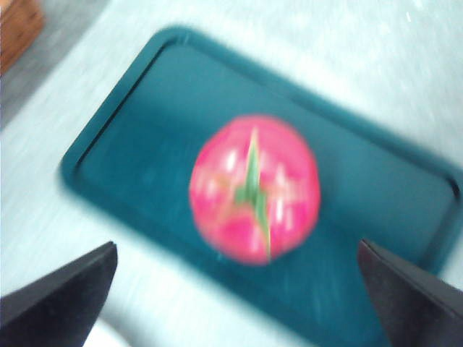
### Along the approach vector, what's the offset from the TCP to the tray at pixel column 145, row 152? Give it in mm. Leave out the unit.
127

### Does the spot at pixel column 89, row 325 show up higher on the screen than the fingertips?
no

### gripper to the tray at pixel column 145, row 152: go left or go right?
left

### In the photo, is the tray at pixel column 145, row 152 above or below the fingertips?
above

